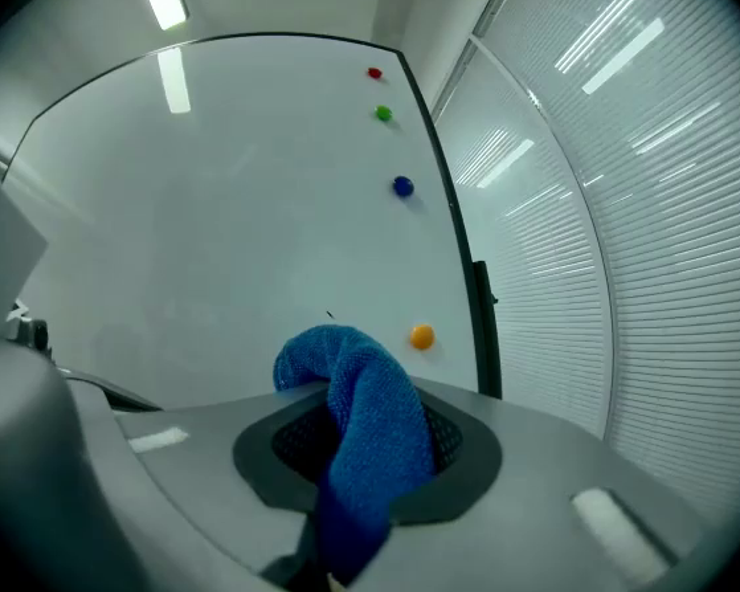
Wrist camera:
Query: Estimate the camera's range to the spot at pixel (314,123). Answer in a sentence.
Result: From the look of it, the spot at pixel (314,123) is 0.221 m from the camera.
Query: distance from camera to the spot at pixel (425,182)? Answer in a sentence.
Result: The camera is separated from the spot at pixel (425,182) by 0.254 m.
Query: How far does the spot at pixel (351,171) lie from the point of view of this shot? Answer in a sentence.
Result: From the viewpoint of this photo, the spot at pixel (351,171) is 0.230 m away.
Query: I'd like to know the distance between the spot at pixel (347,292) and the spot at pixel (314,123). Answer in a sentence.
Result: From the spot at pixel (347,292) to the spot at pixel (314,123) it is 0.242 m.
